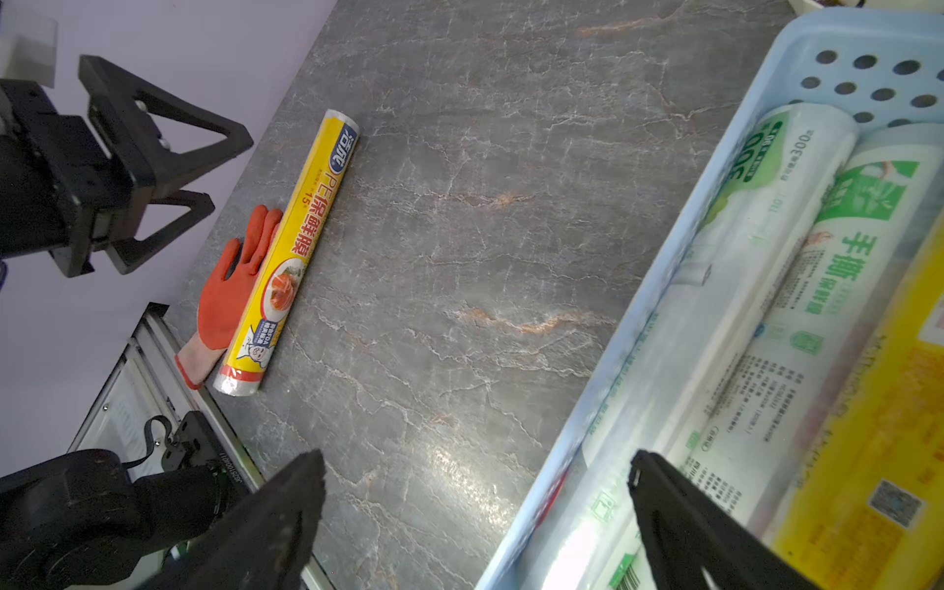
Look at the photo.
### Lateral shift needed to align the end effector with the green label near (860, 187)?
Right by 19.9 centimeters

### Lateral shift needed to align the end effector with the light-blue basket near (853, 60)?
Right by 18.5 centimeters

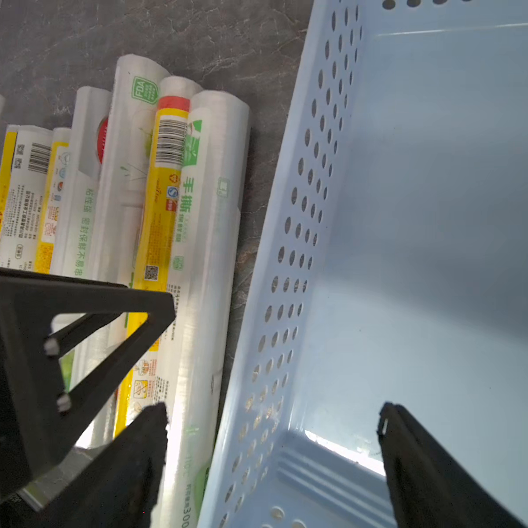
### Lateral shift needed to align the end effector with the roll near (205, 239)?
Left by 4.7 centimeters

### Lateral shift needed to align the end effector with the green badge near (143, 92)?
Left by 10.8 centimeters

